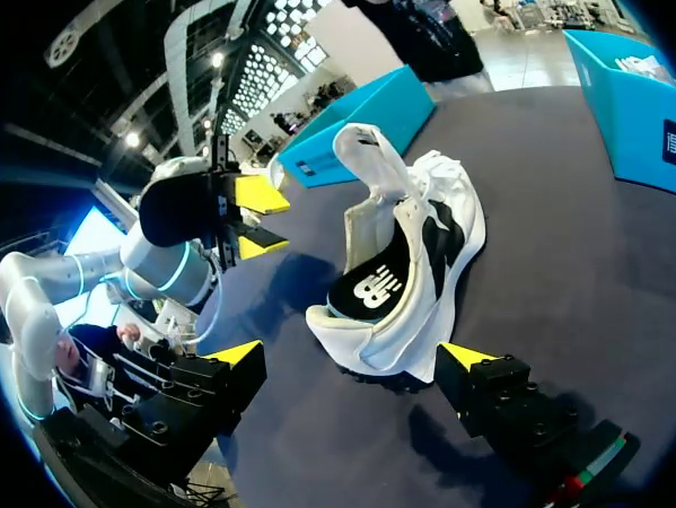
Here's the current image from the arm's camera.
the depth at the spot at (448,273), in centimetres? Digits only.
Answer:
20.1
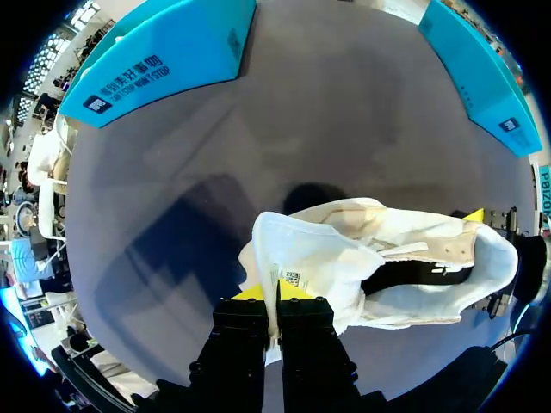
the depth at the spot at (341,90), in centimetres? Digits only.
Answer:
17.9
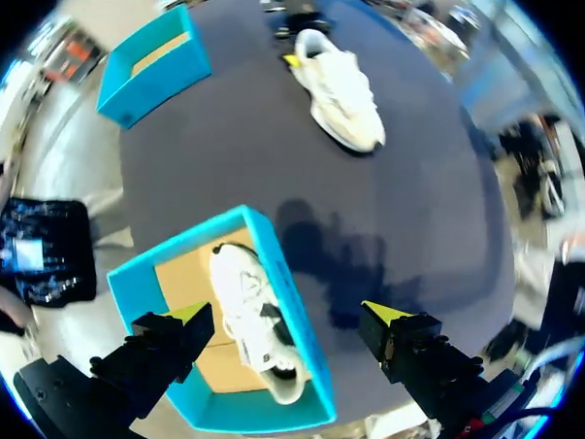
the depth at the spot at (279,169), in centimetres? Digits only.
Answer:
38.3
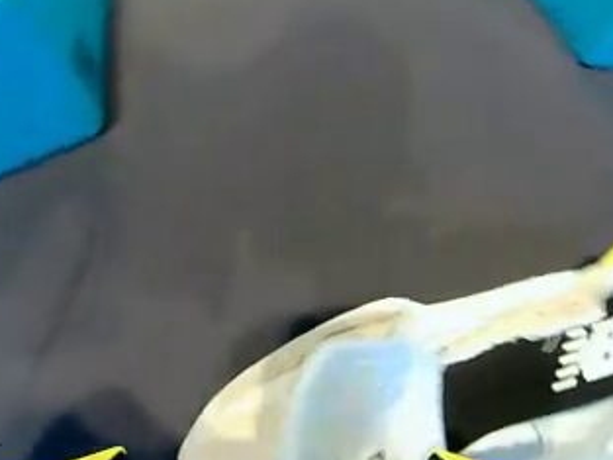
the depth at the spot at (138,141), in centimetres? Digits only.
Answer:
26.5
